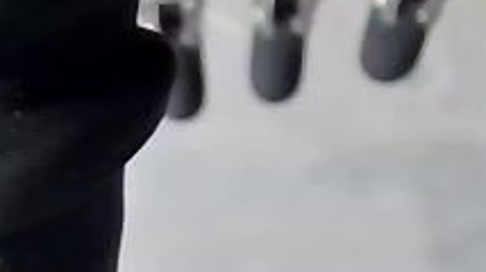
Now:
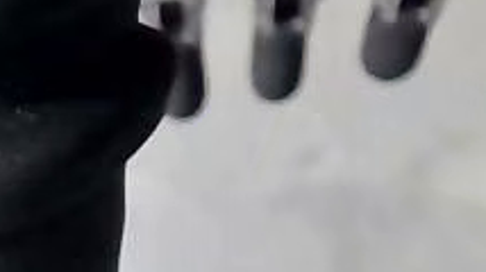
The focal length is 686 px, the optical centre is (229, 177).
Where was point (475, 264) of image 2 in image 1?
out of view
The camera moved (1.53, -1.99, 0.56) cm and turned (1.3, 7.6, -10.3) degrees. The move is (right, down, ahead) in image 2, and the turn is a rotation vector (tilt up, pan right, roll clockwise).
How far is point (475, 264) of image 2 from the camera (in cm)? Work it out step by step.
In image 1: out of view, so can't triangulate
Estimated depth ≈ 49.1 cm
